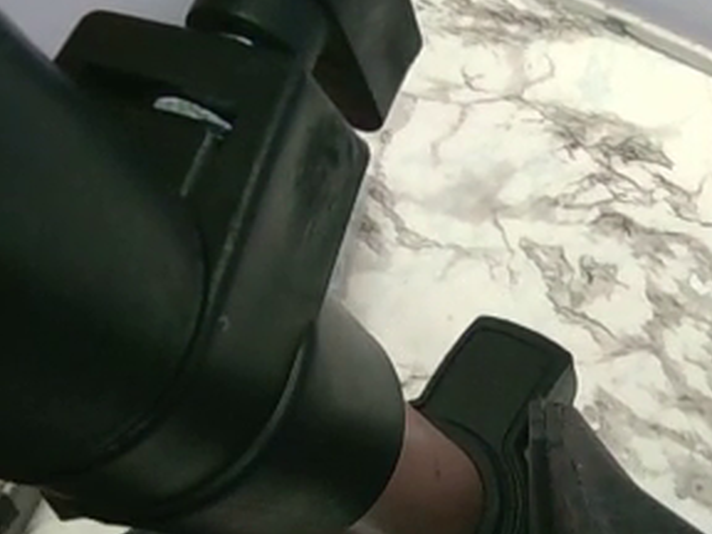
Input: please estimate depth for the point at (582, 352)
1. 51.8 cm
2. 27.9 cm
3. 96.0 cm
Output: 1. 51.8 cm
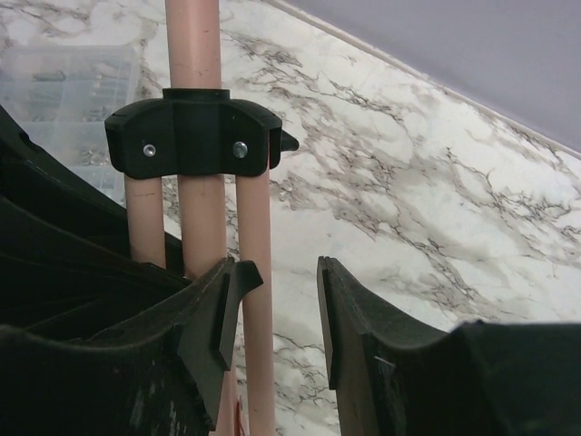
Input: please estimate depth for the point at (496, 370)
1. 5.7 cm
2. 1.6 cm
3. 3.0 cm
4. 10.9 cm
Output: 3. 3.0 cm
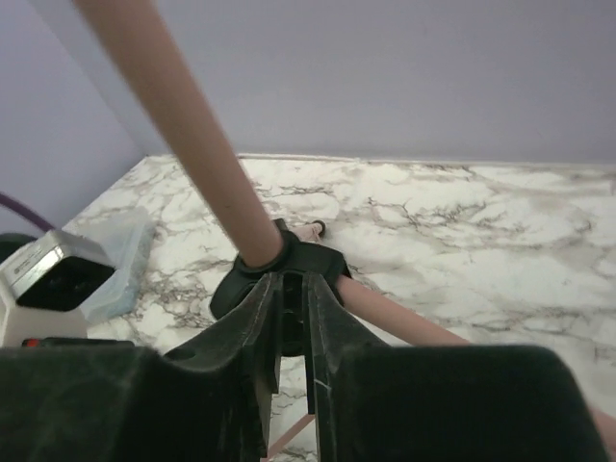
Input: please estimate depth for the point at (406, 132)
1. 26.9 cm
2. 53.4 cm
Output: 2. 53.4 cm
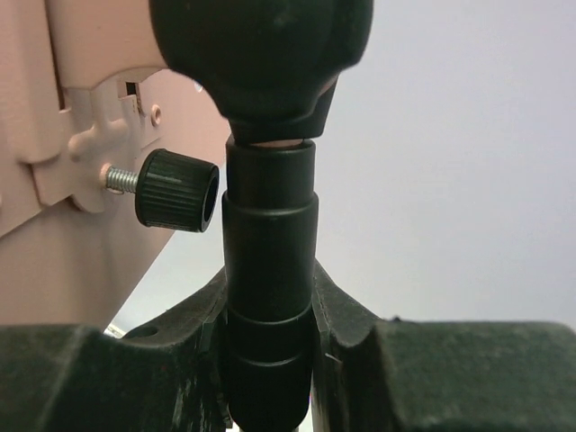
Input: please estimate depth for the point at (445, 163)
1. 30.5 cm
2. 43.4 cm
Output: 2. 43.4 cm
